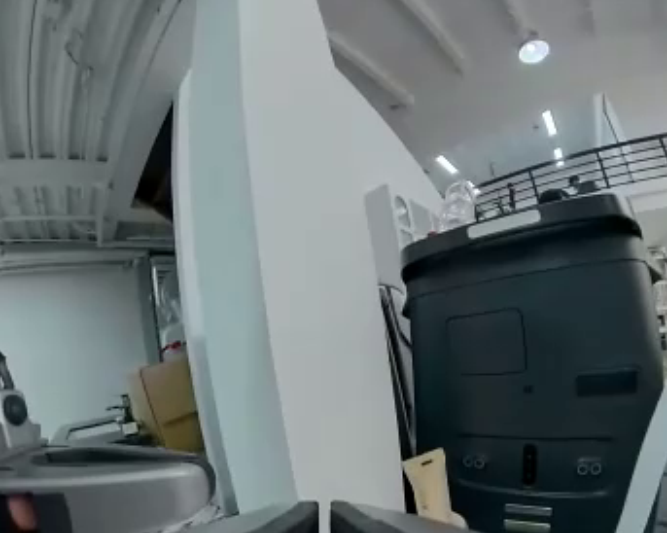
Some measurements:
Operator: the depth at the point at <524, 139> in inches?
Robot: 203.8
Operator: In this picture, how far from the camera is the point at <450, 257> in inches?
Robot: 24.0
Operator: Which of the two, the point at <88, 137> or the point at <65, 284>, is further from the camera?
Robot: point at <65, 284>
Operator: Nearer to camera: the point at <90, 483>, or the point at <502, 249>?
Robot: point at <90, 483>
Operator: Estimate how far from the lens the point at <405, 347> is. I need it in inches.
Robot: 40.8
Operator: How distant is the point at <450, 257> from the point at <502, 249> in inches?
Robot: 4.2
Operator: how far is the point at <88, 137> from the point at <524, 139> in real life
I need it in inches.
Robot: 253.3
